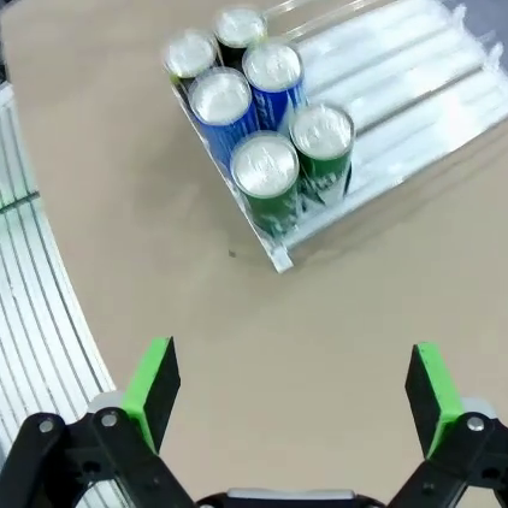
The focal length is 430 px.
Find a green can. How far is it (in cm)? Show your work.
Pixel: (264, 164)
Edge pixels: (235, 184), (296, 184)
Size in pixels = 296 − 235 = 61 px
True size ≈ 4.7 cm
Distance = focal length × true size ÷ size in pixels = 430 × 4.7 ÷ 61 = 33.1 cm
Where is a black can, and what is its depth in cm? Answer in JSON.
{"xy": [240, 25], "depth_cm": 38.9}
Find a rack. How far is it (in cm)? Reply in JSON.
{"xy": [421, 86], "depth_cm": 49.2}
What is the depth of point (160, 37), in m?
0.55
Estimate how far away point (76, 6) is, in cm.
58.3
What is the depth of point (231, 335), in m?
0.44
